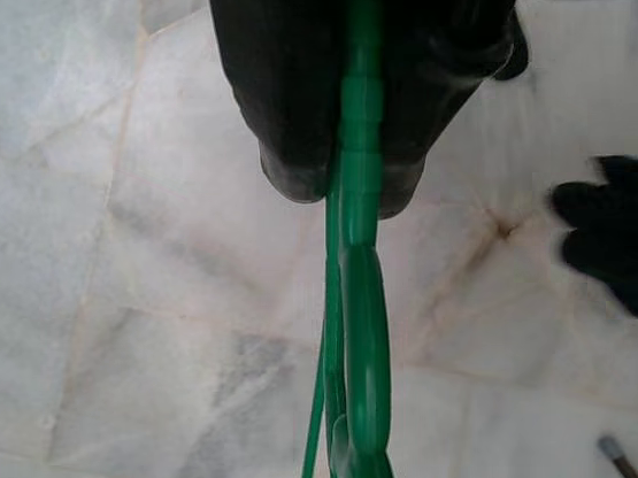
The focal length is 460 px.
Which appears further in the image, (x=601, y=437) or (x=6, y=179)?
(x=601, y=437)

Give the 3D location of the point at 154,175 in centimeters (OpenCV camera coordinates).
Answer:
(-22.0, -8.5, 61.4)

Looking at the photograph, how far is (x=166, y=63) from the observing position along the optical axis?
0.598 metres

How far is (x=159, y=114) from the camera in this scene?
0.605 m

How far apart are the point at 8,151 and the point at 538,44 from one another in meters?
0.721

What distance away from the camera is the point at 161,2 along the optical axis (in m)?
0.591

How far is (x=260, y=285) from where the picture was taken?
0.634 metres

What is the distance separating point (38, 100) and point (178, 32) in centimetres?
19.8

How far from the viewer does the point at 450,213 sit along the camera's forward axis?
636 millimetres

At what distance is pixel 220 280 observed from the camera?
632mm

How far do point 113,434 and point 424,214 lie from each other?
1.751 feet

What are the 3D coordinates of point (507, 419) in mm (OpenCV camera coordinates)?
(281, 270, 672)

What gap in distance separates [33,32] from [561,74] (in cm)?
70.7

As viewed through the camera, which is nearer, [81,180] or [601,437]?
[81,180]

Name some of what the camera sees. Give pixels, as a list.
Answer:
- green plastic hanger (359, 298)

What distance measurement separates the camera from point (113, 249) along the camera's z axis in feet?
2.031

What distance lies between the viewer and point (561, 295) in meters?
0.661
